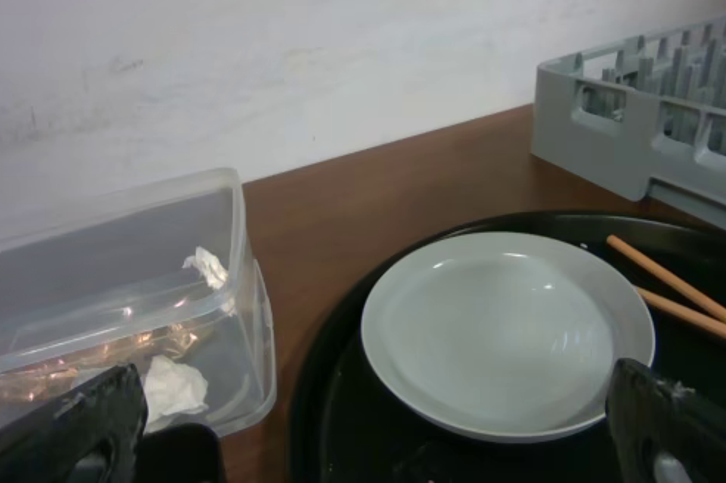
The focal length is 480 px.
Which way should I slide the picture under the crop box to centre the white tissue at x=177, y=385, left or right? Answer in JSON.
Answer: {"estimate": "right"}
If the image is split into two equal columns numbered 0 and 1 from the left, which holds the white tissue, column 0 or column 1? Answer in JSON.
Answer: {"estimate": "column 0"}
